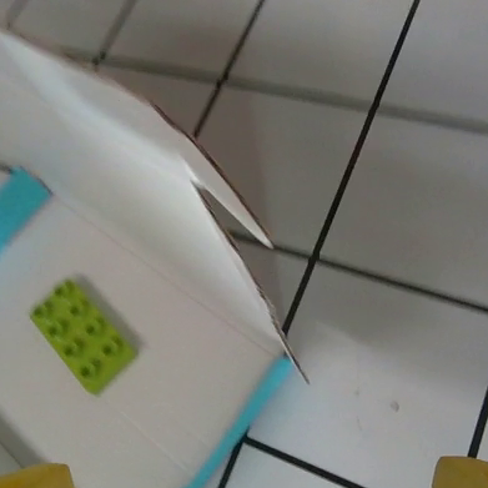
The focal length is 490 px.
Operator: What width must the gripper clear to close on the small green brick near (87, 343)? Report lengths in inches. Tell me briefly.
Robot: 1.2 inches wide.
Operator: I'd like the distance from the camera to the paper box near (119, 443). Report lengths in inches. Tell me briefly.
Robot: About 10.0 inches.
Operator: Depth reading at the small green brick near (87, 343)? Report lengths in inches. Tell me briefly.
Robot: Maybe 10.5 inches.
